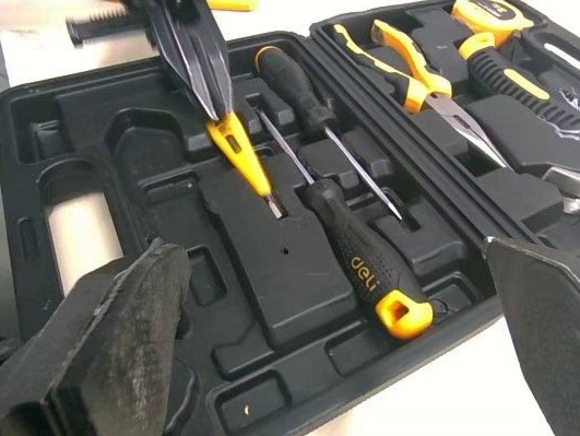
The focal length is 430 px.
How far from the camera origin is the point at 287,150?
235 mm

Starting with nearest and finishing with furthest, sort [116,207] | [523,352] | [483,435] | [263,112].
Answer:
[523,352], [483,435], [116,207], [263,112]

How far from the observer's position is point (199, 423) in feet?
0.490

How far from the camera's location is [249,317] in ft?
0.586

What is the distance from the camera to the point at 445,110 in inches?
9.91

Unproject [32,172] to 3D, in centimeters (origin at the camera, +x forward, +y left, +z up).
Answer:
(20.4, 12.0, 2.2)

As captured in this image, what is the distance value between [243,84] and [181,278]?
19.1cm

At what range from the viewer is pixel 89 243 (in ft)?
0.678

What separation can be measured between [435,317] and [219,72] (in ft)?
0.550

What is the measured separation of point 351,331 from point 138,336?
11.9 centimetres

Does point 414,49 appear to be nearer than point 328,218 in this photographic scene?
No

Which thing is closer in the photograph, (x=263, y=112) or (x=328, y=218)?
(x=328, y=218)

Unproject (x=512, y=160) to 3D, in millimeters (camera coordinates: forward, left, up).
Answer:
(228, -123, 32)

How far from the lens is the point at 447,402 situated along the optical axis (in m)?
0.165

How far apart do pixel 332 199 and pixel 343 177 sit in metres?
0.020

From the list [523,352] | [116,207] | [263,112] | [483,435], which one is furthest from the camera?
[263,112]

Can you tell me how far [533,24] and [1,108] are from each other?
1.204 ft

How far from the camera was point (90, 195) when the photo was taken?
221mm

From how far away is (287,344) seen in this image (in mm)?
170

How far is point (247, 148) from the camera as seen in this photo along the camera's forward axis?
229 mm

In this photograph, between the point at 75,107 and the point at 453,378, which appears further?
the point at 75,107

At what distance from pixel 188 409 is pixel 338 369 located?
0.056 m

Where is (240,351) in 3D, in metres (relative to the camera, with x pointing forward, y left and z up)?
(0.168, 0.019, -0.052)
